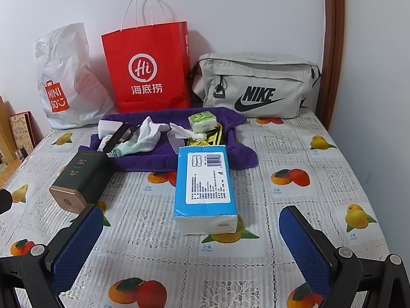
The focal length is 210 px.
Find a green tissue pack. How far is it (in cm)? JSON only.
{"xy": [203, 121], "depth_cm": 45.0}
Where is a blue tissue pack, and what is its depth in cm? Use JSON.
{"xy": [205, 187], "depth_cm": 31.2}
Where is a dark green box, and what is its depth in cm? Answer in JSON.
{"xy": [82, 183], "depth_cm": 32.9}
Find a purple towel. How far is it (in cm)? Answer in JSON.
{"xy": [160, 158], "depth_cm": 41.4}
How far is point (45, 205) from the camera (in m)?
0.358
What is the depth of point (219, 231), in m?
0.301
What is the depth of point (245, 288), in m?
0.228
